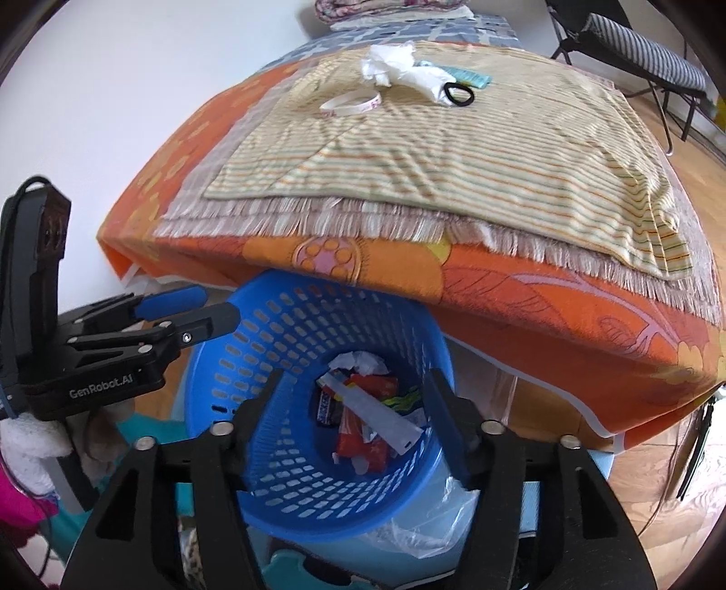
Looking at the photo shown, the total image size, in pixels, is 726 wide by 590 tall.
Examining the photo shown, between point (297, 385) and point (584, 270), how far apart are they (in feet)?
1.32

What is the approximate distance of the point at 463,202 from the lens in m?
0.17

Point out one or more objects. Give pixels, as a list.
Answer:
- black hair tie (458, 94)

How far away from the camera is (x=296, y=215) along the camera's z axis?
217mm

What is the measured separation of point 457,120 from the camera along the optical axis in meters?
0.21

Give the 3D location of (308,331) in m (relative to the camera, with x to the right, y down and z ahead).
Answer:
(-0.064, 0.040, 0.363)

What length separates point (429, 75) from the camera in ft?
0.73

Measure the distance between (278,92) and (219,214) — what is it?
32.6 centimetres

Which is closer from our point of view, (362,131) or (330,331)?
(362,131)

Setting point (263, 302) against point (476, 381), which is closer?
point (263, 302)

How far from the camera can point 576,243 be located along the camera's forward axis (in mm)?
139

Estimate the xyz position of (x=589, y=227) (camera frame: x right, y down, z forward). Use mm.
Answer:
(163, -52, 140)

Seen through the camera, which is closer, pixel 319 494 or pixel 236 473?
pixel 236 473

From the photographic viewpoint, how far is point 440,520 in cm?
30.1

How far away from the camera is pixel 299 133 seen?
27.1cm

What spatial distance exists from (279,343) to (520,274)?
289 mm

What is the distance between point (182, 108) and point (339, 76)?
699mm

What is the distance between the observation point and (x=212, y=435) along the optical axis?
0.229 feet
